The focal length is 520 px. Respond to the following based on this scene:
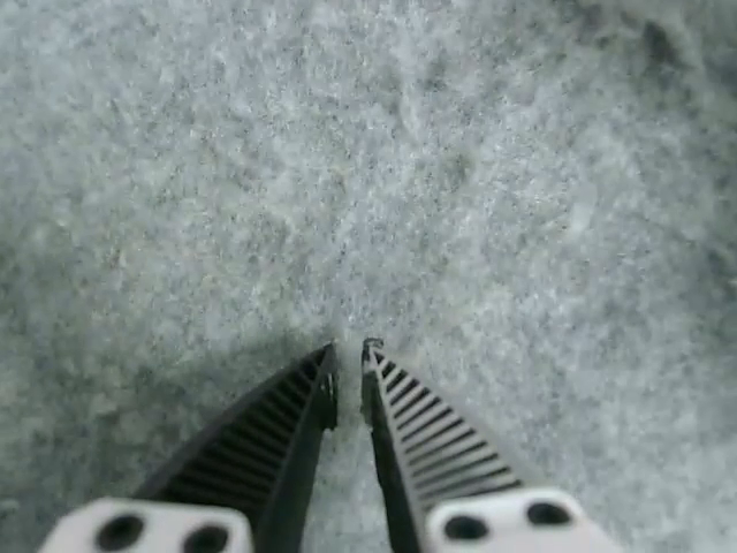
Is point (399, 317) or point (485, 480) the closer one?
point (485, 480)

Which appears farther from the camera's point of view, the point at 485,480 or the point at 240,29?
the point at 240,29

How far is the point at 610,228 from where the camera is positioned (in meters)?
0.132

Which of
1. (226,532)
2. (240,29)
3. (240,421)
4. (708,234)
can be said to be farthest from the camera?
(240,29)

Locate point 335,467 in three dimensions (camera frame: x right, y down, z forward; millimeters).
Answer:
(-9, 48, 133)

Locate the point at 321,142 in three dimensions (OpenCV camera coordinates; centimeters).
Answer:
(-1.4, -3.8, 14.4)

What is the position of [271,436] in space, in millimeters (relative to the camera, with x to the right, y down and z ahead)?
(-19, 30, 98)

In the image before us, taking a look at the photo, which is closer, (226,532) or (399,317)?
(226,532)

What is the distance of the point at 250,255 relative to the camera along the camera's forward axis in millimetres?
143

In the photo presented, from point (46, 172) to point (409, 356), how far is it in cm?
11.9

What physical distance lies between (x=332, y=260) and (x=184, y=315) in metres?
0.043

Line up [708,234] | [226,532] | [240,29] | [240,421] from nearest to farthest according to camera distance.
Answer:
1. [226,532]
2. [240,421]
3. [708,234]
4. [240,29]

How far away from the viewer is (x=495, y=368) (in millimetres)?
131

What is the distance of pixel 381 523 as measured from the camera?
13.0 cm

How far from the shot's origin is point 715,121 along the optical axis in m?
0.132

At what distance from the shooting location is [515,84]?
0.459ft

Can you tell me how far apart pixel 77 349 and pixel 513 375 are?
0.118m

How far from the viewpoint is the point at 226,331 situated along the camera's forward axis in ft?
0.462

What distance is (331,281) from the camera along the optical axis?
0.139 meters

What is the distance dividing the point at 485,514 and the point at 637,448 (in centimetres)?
7.1

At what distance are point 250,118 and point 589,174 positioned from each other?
9.3 cm

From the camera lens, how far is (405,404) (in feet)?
0.344

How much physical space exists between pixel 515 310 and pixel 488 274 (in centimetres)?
1.1
